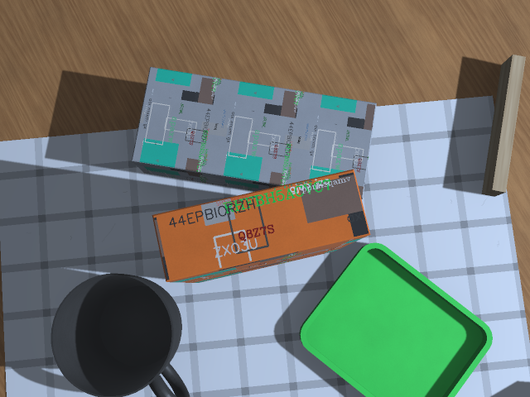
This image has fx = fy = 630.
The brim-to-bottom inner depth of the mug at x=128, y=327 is 9.5 centimeters.
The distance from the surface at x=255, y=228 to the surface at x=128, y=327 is 21.8 centimeters.
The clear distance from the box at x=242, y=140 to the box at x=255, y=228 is 0.5 centimeters.
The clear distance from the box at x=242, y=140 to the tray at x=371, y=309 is 3.3 centimeters.
